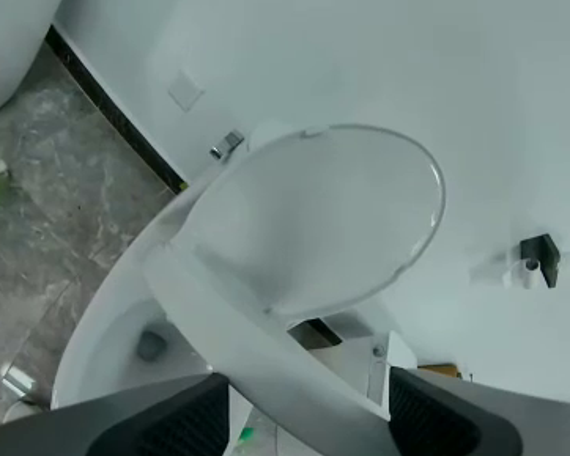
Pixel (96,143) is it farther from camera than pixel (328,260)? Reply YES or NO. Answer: YES
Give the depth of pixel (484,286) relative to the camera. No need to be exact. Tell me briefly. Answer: Depth: 684 mm.
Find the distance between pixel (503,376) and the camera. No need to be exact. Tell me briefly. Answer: Roughly 986 mm from the viewpoint.
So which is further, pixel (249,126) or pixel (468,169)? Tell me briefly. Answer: Probably pixel (249,126).
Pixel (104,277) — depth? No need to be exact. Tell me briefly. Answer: Somewhere near 626 mm.
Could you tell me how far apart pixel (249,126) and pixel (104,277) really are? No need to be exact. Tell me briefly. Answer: It's about 614 mm.
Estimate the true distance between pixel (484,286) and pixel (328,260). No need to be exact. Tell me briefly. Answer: I get 728 mm.
